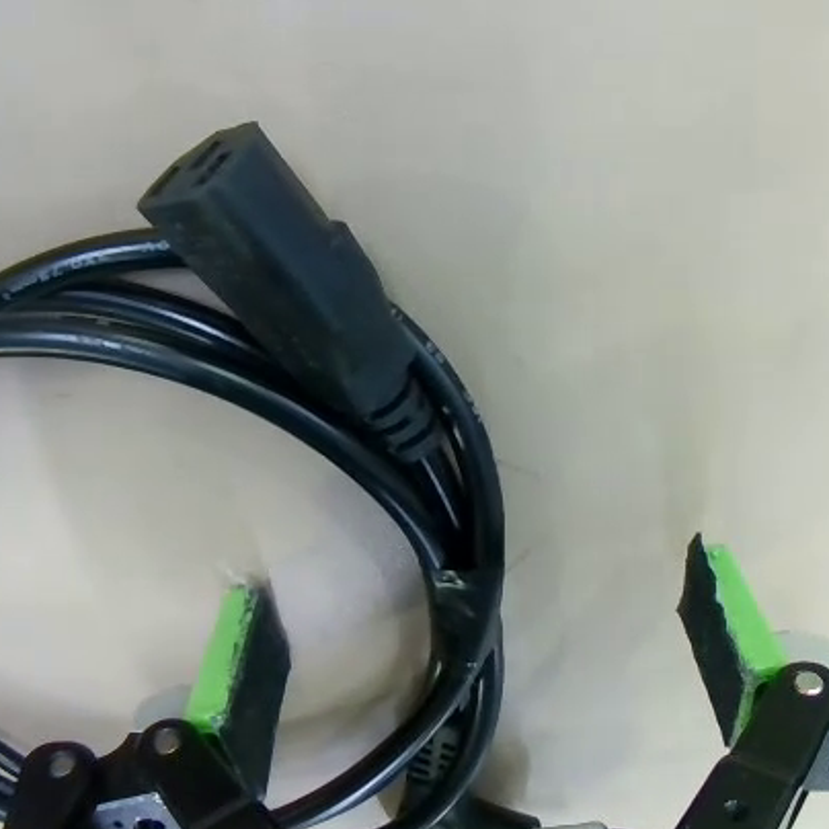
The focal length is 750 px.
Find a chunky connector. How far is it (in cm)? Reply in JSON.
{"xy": [280, 273], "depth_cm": 9.4}
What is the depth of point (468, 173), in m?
0.12
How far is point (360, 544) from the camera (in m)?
0.14
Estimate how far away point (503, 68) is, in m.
0.12
